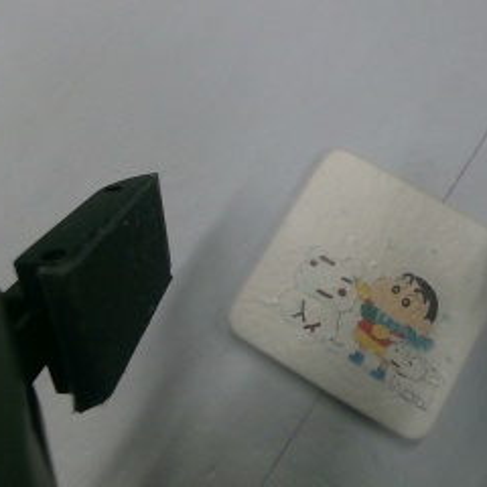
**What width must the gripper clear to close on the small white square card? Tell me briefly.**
It's about 5.7 centimeters across.

